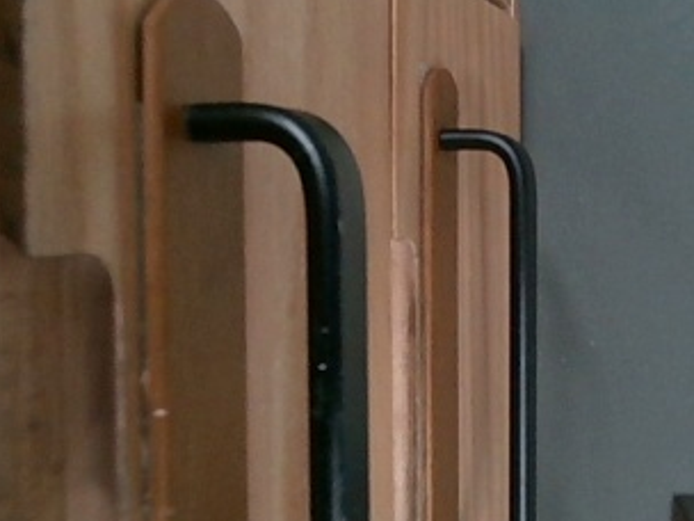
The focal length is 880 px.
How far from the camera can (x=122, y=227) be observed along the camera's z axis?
152 mm

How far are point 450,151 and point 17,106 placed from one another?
0.194m

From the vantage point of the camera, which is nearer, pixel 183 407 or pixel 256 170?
pixel 183 407

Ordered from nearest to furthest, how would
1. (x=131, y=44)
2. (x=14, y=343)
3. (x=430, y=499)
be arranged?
(x=14, y=343)
(x=131, y=44)
(x=430, y=499)

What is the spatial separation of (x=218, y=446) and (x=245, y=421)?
0.035ft

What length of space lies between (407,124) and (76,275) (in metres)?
0.152

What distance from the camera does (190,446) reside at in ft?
0.549

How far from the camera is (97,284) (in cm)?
14.8

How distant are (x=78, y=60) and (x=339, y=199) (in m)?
0.049

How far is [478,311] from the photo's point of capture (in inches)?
13.11

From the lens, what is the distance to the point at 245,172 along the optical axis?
0.600 ft

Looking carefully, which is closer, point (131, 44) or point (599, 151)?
point (131, 44)

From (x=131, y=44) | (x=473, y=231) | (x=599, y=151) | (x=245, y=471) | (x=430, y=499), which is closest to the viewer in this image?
(x=131, y=44)

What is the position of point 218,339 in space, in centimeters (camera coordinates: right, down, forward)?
(-2.4, 1.5, 17.5)

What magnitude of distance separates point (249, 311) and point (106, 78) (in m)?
0.058

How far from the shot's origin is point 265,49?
0.639 feet

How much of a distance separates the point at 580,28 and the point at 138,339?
306 millimetres

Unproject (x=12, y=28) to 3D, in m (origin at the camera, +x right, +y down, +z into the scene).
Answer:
(-0.047, -0.033, 0.130)

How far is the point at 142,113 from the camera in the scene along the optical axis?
6.15 inches

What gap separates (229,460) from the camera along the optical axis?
179 mm

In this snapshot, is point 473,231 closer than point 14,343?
No

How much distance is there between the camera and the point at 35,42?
0.134 meters

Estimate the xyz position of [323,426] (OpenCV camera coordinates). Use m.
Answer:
(-0.004, 0.030, 0.167)
